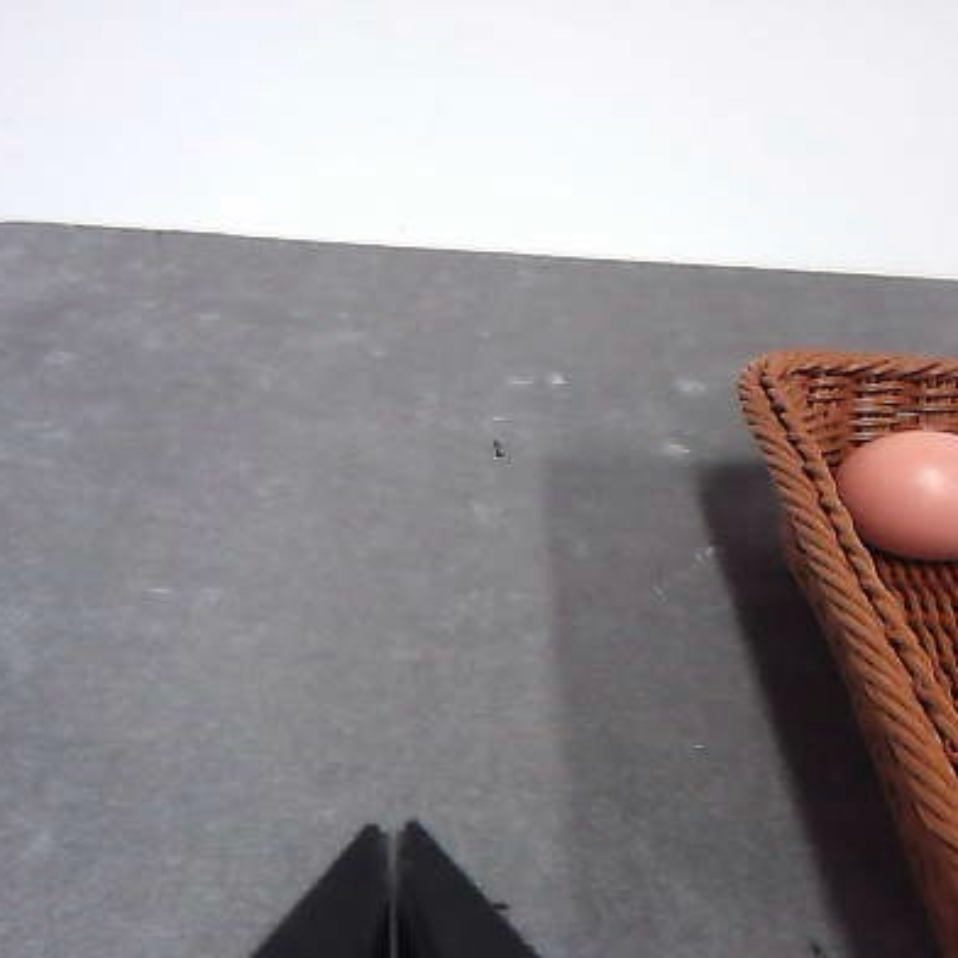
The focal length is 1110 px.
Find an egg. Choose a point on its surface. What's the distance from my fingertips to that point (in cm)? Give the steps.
Where the fingertips would meet: at (403, 854), depth ≈ 12.3 cm
Egg: at (927, 494), depth ≈ 36.7 cm
Forward = object depth − fingertip depth = 36.7 − 12.3 = 24.4 cm
Right of the fingertips ≈ 17.4 cm
Down from the fingertips ≈ -6.0 cm
Distance = √(forward² + right² + down²) = √(24.4² + 17.4² + (-6.0)²) = 30.6 cm
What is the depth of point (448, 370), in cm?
54.6
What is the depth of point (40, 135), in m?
0.688
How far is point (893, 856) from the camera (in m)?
0.283
